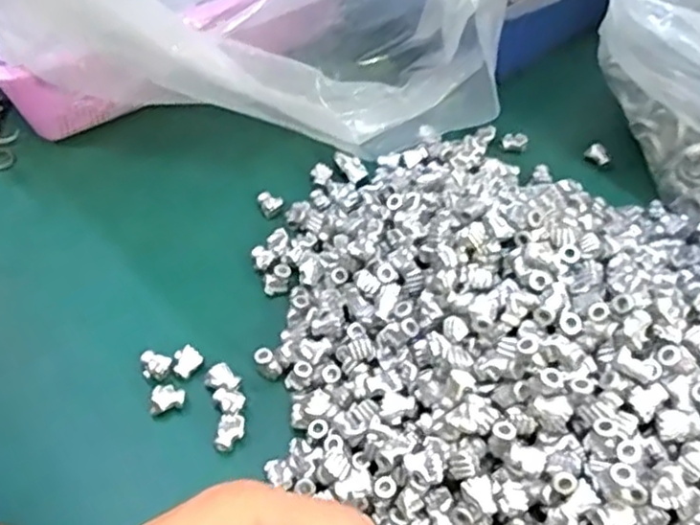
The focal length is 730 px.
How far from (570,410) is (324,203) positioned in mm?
212

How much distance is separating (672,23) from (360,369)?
0.800 ft

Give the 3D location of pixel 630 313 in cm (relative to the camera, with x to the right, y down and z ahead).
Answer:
(12.8, 2.3, 33.8)

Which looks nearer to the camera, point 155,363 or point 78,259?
point 155,363

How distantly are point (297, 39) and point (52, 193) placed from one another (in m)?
0.197

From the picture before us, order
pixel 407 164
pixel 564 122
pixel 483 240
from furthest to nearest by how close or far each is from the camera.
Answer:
1. pixel 564 122
2. pixel 407 164
3. pixel 483 240

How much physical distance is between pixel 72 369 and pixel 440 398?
19.6cm

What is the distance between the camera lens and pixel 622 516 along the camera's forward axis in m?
0.297

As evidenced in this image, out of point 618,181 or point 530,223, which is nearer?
point 530,223

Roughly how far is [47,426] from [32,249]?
0.387 ft

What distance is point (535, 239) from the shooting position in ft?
1.236

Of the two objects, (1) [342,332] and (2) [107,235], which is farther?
(2) [107,235]

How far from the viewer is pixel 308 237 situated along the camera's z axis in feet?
1.463

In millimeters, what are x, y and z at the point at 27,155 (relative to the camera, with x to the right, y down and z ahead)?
(-222, -73, 493)

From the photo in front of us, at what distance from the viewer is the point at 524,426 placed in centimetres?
32.2

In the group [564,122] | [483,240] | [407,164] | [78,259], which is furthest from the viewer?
[564,122]

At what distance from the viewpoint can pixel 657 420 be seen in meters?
0.314

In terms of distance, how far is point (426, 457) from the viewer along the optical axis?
32.1 centimetres

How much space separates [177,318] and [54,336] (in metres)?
0.067

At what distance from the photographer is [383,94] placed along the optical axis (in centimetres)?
52.4

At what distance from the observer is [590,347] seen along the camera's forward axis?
1.117ft

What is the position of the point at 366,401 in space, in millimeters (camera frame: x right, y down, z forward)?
(8, 68, 357)

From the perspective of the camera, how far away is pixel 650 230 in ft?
1.498
